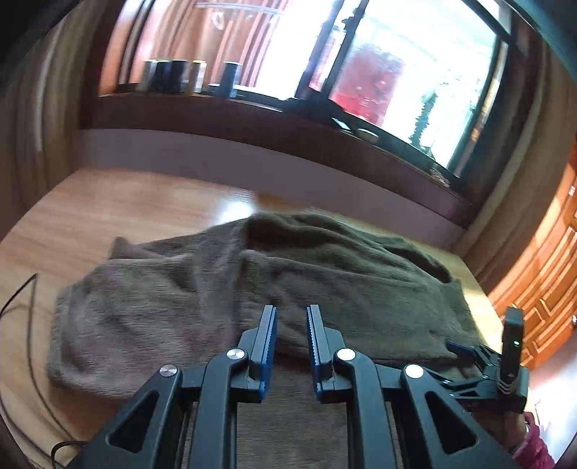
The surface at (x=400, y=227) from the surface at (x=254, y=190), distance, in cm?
49.4
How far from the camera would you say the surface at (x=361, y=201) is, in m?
0.642
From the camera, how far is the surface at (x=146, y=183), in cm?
44.4
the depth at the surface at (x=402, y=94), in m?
0.589
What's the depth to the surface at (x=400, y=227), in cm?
69.5
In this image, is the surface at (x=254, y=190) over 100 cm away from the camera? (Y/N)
N.
